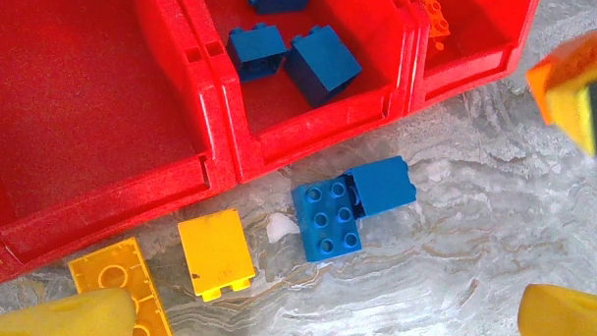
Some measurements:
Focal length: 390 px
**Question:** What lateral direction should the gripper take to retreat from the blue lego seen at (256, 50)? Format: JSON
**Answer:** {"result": "right"}

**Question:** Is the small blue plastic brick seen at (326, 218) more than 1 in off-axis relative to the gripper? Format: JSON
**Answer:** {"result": true}

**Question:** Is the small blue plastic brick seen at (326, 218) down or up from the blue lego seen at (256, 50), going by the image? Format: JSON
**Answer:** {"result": "down"}

